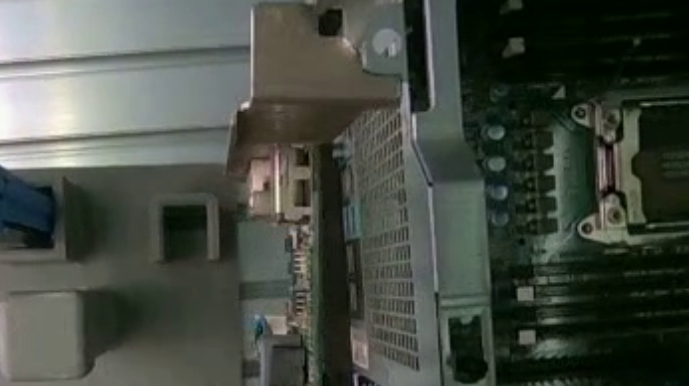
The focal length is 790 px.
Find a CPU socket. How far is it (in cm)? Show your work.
Pixel: (680, 154)
Edges: (671, 88), (680, 237)
Apparent size = √((680 − 671)² + (237 − 88)²) = 149 px
Physical size ≈ 7.2 cm
Distance from the camera = focal length × physical size / apparent size = 790 × 7.2 / 149 = 38.2 cm
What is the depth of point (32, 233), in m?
0.333
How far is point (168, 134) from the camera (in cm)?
39.3
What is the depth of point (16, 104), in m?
0.393
